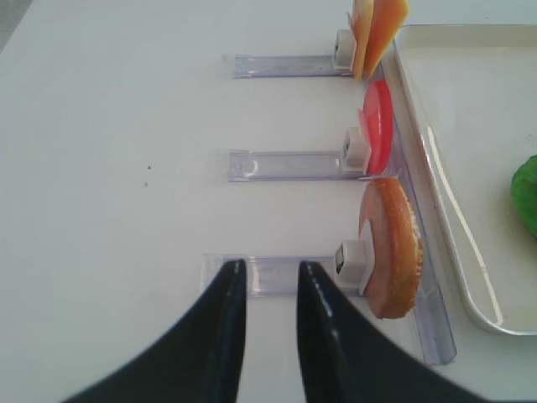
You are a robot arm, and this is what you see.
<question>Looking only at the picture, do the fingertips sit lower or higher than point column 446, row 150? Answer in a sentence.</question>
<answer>The fingertips are lower in the picture.</answer>
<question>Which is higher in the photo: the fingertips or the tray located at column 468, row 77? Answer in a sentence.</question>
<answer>In the photo, the tray located at column 468, row 77 appears higher than the fingertips.</answer>
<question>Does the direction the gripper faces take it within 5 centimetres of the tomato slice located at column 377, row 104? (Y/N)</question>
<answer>N</answer>
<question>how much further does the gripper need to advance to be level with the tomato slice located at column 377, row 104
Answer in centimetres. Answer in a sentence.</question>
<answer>To be level with the tomato slice located at column 377, row 104, the gripper must still advance 23.4 centimetres.</answer>
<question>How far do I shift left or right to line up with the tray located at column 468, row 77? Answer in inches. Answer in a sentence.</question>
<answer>The lateral offset of the tray located at column 468, row 77 from the gripper fingertips is 9.0 inches to the right.</answer>
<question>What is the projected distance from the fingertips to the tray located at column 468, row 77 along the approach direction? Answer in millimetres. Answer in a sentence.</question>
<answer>The fingertips would draw even with the tray located at column 468, row 77 after a forward move of 373 millimetres.</answer>
